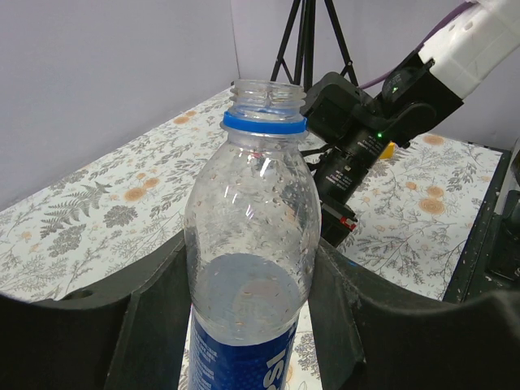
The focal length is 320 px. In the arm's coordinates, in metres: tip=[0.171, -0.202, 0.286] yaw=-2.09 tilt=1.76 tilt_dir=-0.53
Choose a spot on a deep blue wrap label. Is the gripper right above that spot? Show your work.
Deep blue wrap label: at (219, 366)
Where the gripper would land: (250, 236)
Gap right in the picture ≈ -0.014 m
Gap up in the picture ≈ -0.048 m
Picture right, in the arm's axes = (cos(yaw), sin(yaw)) = (cos(-2.09), sin(-2.09)) = (-0.496, -0.868)
Picture up, in the arm's axes = (-sin(yaw), cos(yaw)) = (0.868, -0.496)
Move = gap right × picture right + gap up × picture up = -0.014 × (-0.496, -0.868) + (-0.048) × (0.868, -0.496) = (-0.035, 0.036) m
Target = tip + move = (0.171, -0.202) + (-0.035, 0.036) = (0.136, -0.166) m
Distance to move = √((-0.035)² + 0.036²) = 0.050 m
Lined up (within 0.02 m)? 0.050 ≥ 0.02, so no
